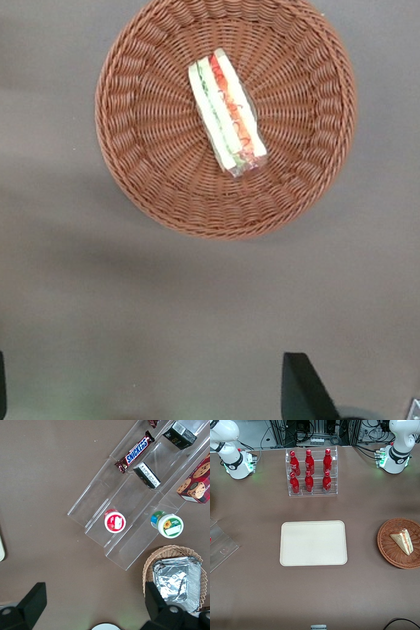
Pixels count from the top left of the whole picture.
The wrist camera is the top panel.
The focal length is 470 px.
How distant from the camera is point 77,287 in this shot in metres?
0.655

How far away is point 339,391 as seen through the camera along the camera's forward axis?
69.2 cm

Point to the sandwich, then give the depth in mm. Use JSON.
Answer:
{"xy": [227, 115], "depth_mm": 492}

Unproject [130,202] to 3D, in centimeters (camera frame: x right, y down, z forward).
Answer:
(-10.5, -1.0, 62.1)

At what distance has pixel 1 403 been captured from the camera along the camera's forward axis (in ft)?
0.468

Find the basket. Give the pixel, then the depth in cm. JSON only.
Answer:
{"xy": [155, 165], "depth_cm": 59.4}

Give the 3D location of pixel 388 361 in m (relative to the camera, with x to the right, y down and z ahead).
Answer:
(0.250, 0.212, 0.677)

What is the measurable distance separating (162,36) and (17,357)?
0.501 metres

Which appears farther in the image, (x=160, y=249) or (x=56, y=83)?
(x=160, y=249)

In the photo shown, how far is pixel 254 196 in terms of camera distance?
0.599m

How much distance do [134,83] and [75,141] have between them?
0.366 feet

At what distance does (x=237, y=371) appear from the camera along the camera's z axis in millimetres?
686

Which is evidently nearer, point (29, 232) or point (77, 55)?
point (77, 55)

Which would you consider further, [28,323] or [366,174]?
[28,323]

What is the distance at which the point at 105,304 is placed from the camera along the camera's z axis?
26.02 inches

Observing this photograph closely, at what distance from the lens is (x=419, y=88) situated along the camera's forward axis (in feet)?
1.900

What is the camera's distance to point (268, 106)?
1.869 ft

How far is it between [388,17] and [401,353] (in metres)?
0.444

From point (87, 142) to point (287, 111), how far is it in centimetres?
25.5
